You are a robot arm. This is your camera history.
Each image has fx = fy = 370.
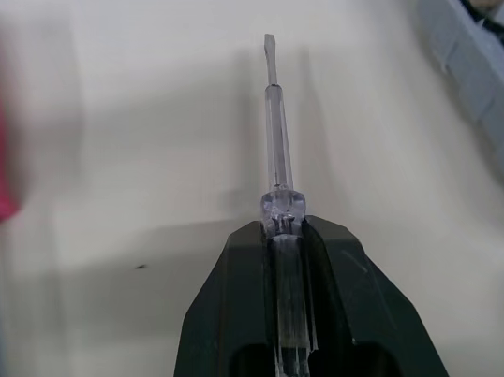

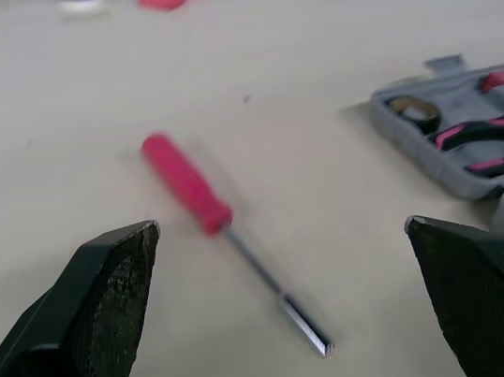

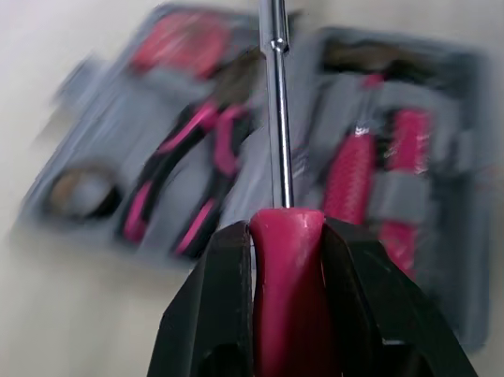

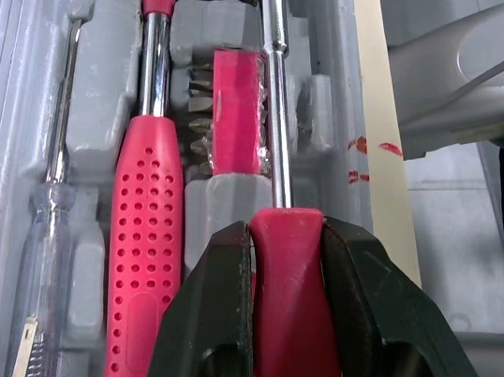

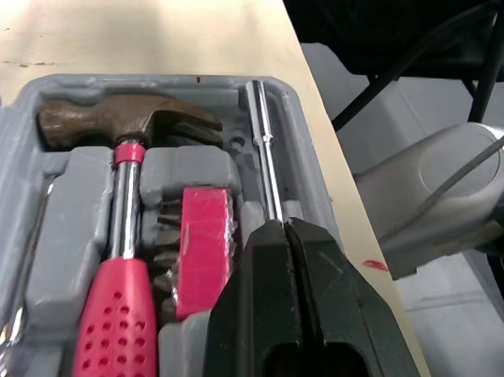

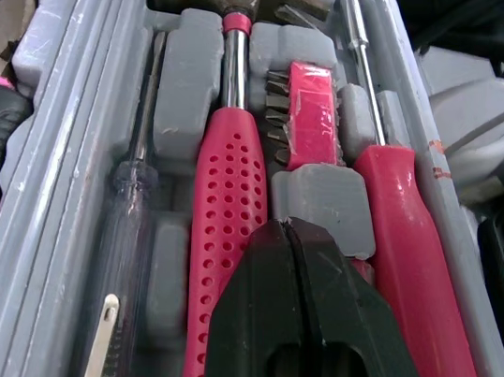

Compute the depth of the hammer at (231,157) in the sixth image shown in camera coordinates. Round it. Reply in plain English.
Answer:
Roughly 11 centimeters.
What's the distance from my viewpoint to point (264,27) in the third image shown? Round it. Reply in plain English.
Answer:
Maybe 12 centimeters.
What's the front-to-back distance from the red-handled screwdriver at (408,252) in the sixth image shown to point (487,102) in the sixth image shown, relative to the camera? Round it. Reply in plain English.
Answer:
Depth difference is 14 centimeters.
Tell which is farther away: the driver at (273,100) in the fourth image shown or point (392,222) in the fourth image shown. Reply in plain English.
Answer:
It's point (392,222) in the fourth image shown.
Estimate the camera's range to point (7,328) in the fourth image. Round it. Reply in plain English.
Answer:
I'd estimate 10 centimeters.
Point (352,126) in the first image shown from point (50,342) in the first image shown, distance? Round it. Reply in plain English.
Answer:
They're about 11 centimeters apart.
